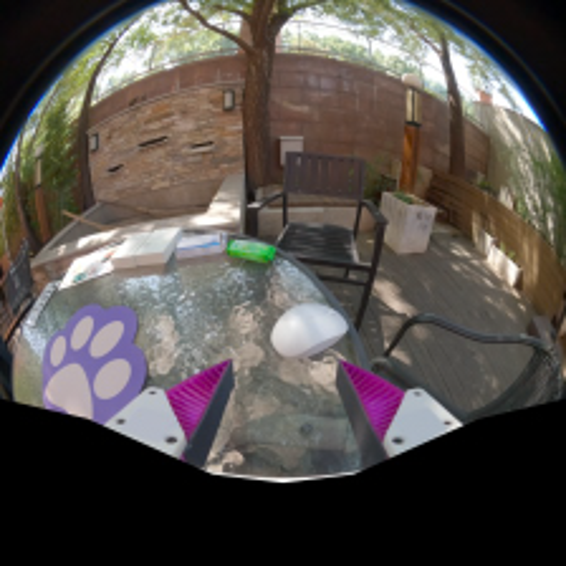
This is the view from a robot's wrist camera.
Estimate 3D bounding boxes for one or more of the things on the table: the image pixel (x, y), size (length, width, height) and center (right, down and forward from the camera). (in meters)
1. white computer mouse: [304, 329], [0.079, 0.057, 0.037], [0.031, 0.058, 0.250] m

